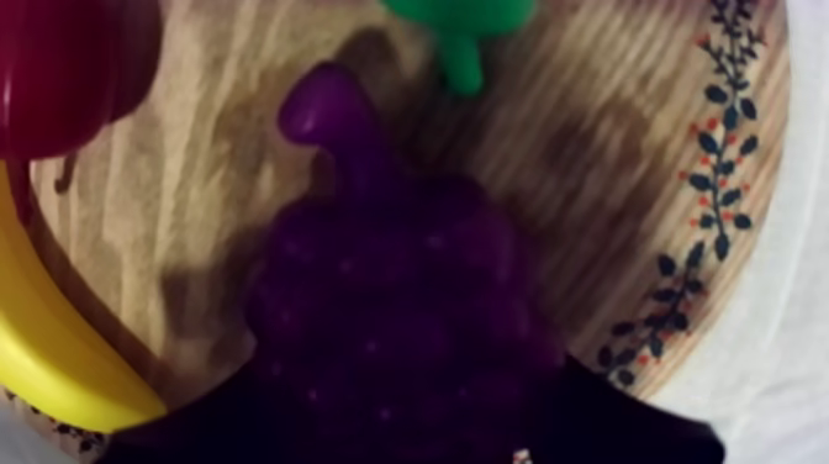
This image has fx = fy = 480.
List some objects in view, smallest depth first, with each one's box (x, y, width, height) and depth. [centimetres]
yellow toy banana: [0, 162, 165, 271], 9.9 cm
round wooden board: [32, 0, 758, 407], 11.3 cm

